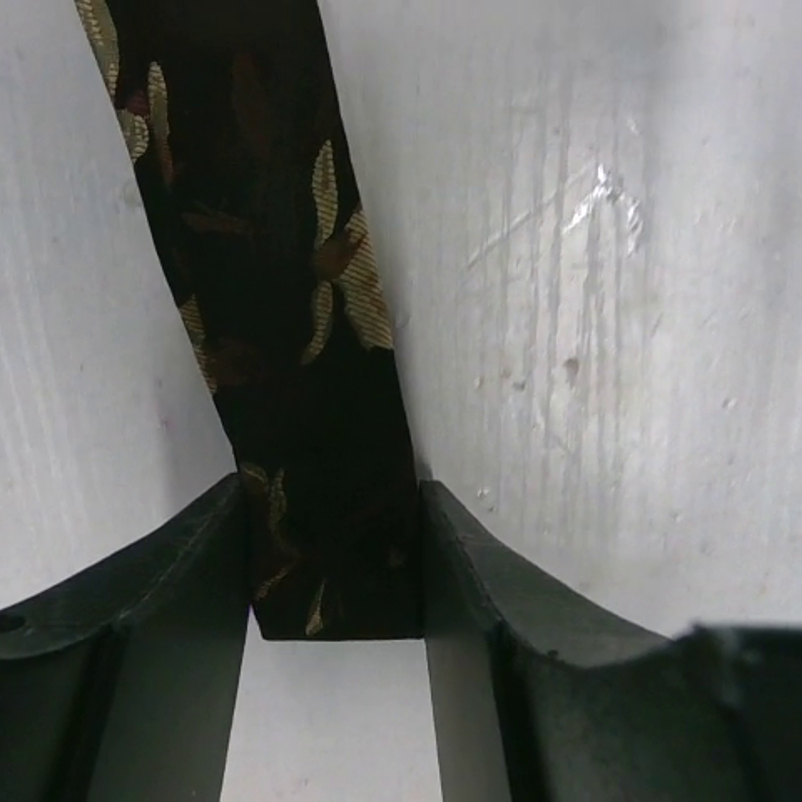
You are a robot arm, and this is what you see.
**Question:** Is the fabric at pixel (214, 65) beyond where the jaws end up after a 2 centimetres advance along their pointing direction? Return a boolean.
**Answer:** True

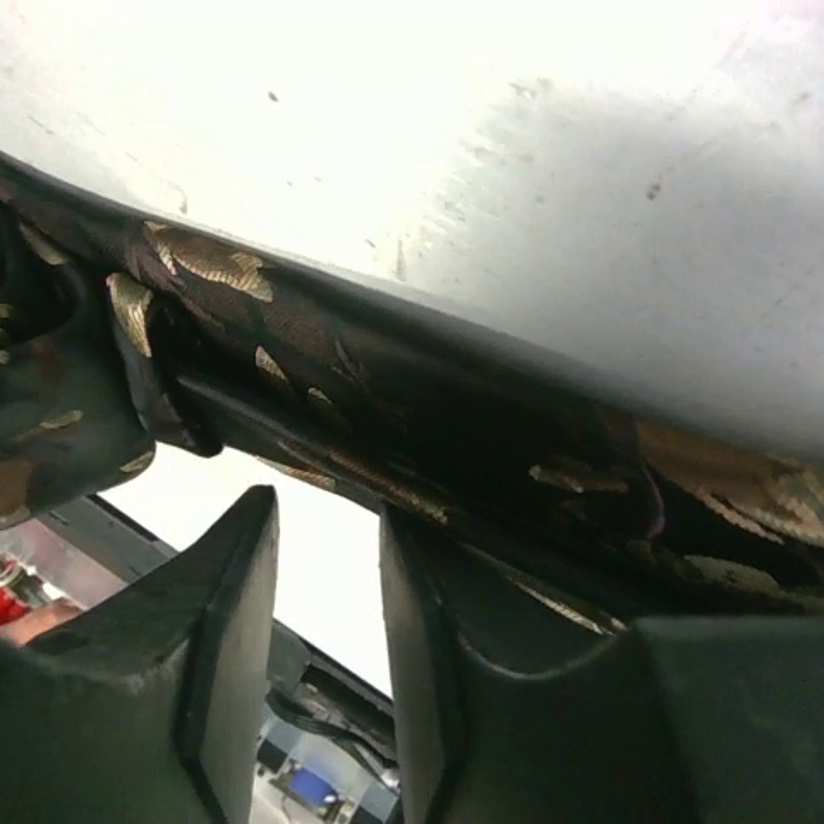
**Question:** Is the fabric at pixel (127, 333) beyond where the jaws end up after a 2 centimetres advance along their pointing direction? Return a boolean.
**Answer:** False

